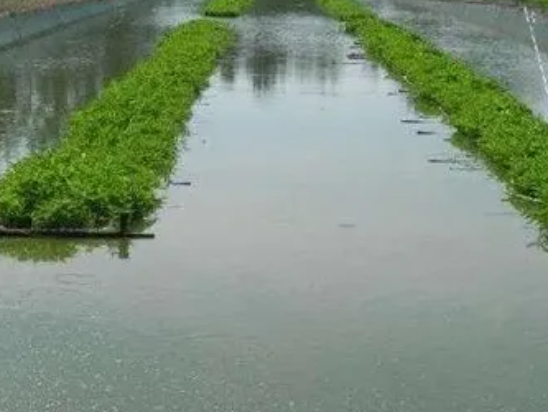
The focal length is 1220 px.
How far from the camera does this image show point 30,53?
40.5 metres

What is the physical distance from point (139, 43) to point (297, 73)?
11378mm

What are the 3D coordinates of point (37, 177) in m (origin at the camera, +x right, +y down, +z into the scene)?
(-3.02, -0.37, 15.45)

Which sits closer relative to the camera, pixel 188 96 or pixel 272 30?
pixel 188 96

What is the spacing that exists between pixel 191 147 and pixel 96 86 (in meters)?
10.4

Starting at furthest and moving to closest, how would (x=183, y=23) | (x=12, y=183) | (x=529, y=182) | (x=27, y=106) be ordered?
(x=183, y=23), (x=27, y=106), (x=529, y=182), (x=12, y=183)

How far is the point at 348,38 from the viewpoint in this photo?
162 ft

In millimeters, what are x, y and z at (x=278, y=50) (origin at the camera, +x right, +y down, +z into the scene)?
(169, -5528, 43523)

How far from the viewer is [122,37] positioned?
48958mm

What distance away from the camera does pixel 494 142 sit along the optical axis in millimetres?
21447

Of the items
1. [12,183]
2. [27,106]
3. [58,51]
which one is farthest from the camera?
[58,51]

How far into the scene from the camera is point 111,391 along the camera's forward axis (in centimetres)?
993

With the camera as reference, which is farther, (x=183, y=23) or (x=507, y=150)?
(x=183, y=23)

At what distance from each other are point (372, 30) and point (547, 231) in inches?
1282

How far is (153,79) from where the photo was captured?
1117 inches

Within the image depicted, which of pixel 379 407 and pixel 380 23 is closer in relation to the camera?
pixel 379 407

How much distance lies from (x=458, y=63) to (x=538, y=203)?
1836 cm

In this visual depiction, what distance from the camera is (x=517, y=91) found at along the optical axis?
32.9 meters

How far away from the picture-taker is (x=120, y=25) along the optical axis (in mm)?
55494

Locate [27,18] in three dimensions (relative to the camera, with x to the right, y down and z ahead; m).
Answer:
(-9.40, -7.12, 46.16)

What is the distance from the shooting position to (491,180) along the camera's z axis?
19764 millimetres

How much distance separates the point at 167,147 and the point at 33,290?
7988 millimetres

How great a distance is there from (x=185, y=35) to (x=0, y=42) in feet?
21.0
